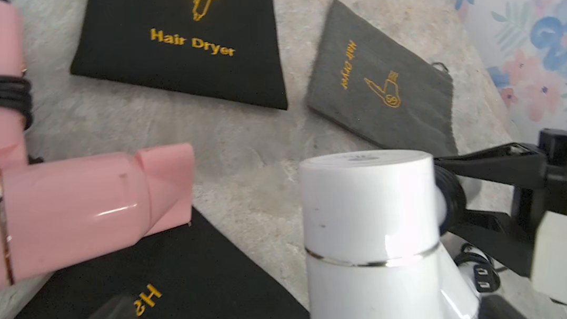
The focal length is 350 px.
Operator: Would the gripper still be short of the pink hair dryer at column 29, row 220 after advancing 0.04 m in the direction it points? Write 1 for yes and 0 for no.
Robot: 1
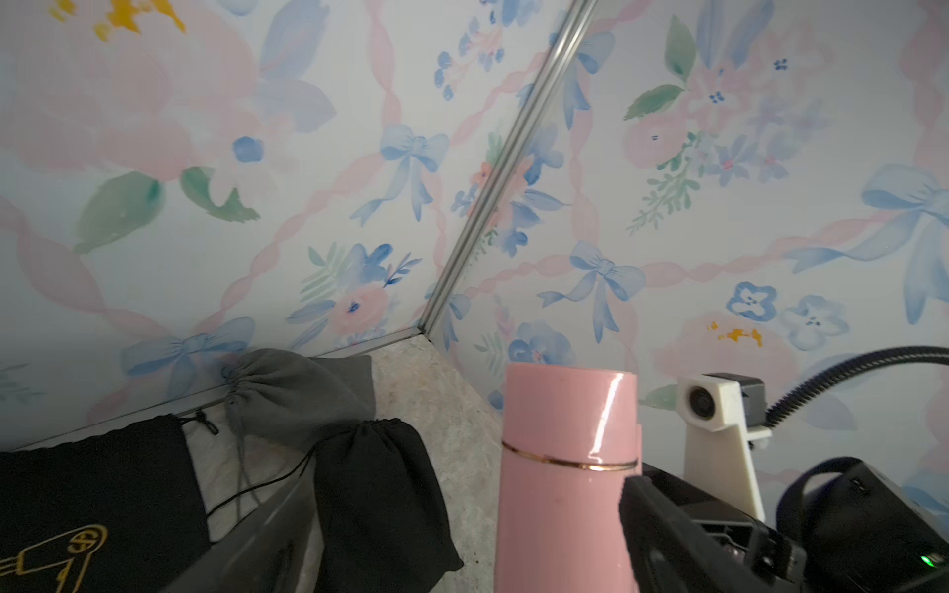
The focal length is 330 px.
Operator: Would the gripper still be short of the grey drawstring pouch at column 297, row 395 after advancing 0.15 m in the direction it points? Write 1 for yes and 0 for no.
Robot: 1
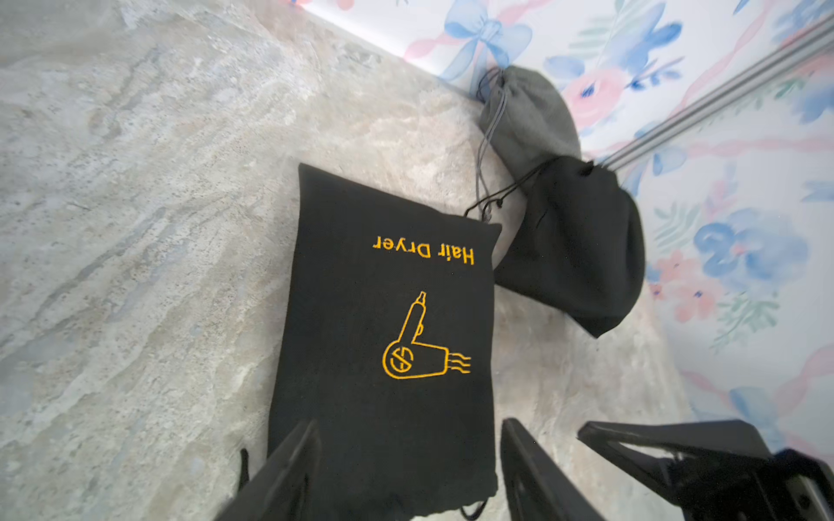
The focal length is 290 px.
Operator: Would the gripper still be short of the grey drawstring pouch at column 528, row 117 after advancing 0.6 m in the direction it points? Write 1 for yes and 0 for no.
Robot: 0
